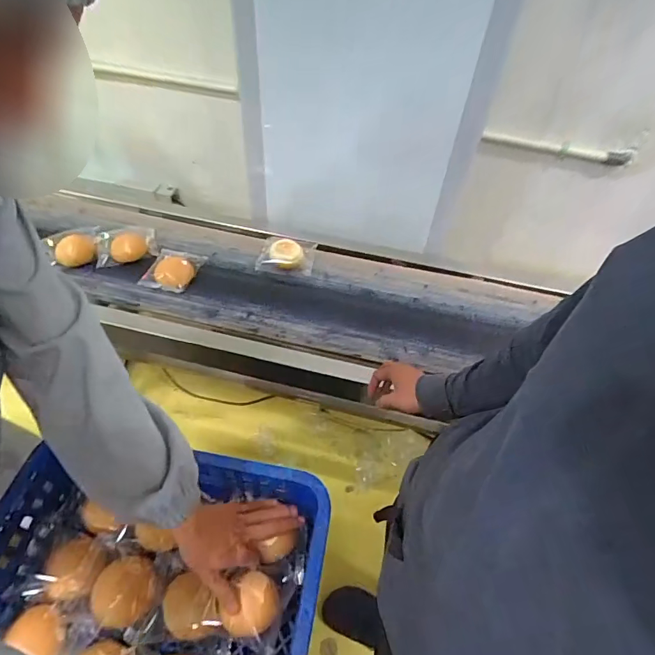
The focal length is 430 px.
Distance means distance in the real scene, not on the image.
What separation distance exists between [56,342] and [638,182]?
163.2 cm

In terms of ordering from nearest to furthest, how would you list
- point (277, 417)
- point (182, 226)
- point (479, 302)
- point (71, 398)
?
point (71, 398) < point (479, 302) < point (182, 226) < point (277, 417)

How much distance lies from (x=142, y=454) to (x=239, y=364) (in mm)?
349

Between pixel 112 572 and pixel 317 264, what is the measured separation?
0.692 m

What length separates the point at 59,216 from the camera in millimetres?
1143

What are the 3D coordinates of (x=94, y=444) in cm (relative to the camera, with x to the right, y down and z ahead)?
(-26.8, 13.4, 49.9)

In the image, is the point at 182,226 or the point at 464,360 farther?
the point at 182,226

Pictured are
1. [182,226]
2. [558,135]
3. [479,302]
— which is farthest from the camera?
[558,135]

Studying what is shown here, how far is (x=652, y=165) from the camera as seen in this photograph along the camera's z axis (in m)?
1.346

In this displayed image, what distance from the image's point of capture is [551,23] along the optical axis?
3.278 feet

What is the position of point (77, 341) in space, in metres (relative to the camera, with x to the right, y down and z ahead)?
(-0.274, 0.016, 0.477)

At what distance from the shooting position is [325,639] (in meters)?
1.160

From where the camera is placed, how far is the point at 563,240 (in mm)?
1460

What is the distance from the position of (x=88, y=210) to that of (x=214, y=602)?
1.003 meters

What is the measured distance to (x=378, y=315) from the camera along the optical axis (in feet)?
3.114

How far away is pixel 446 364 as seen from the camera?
862mm

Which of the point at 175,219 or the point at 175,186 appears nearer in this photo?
the point at 175,219

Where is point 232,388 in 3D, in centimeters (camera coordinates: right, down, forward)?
(-33.7, 21.5, 153.2)

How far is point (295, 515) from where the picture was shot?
2.047 feet

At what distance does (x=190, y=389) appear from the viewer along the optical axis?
156.4 centimetres

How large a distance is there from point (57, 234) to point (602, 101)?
1504mm

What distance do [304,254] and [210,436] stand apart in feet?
2.666
